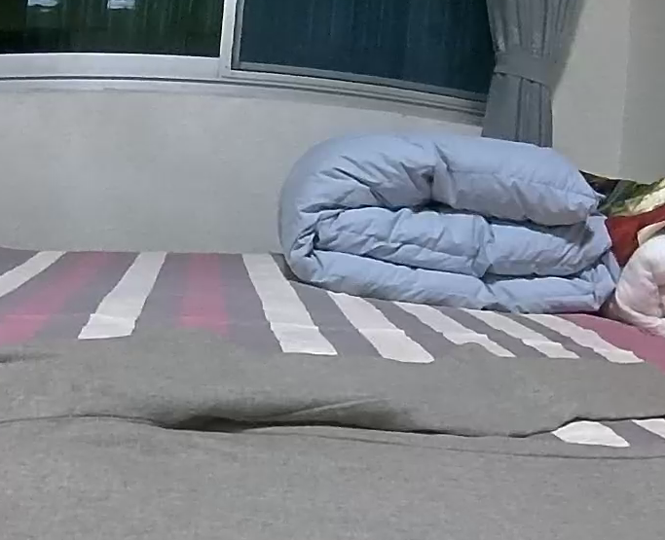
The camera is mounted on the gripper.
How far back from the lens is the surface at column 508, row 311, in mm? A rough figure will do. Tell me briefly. The surface at column 508, row 311 sits about 1133 millimeters away.
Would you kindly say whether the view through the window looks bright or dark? The view through the window looks dark.
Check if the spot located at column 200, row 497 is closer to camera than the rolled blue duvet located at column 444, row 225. yes
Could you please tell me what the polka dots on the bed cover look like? It has stripes, not polka dots.
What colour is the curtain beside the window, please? The curtain is grey.
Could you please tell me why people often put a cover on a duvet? A cover keeps the duvet clean and is easier to take off and wash.
